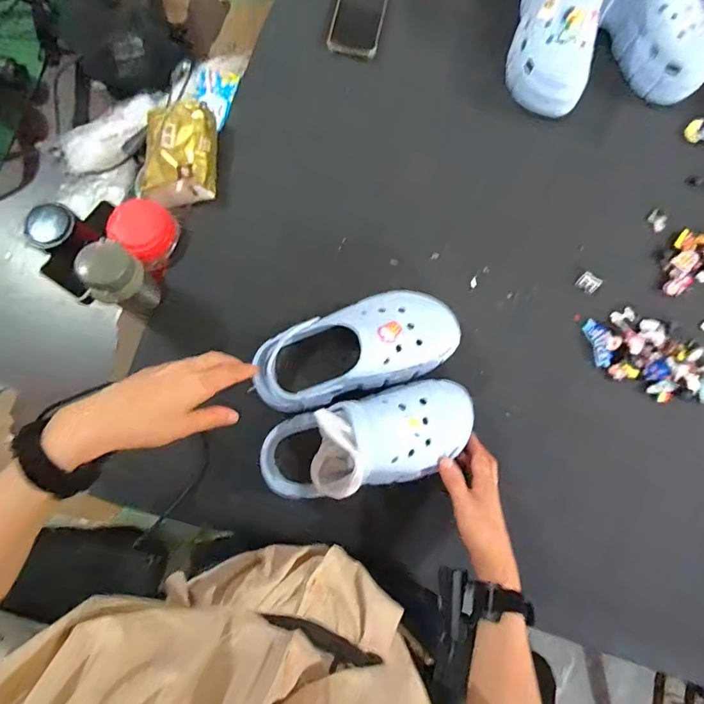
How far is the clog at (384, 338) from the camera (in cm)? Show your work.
Edges: (251, 381), (457, 319)
True size ≈ 26.6 cm
Size in the image = √((457 − 251)² + (381 − 319)²) = 215 px
Focal length ≈ 460 px
Depth = focal length × true size ÷ size in the image = 460 × 26.6 ÷ 215 = 56.9 cm
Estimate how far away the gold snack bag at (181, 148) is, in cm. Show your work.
Edges: (175, 101), (175, 208)
True size ≈ 15.5 cm
Size in the image = 208 − 101 = 107 px
Depth = focal length × true size ÷ size in the image = 460 × 15.5 ÷ 107 = 66.6 cm
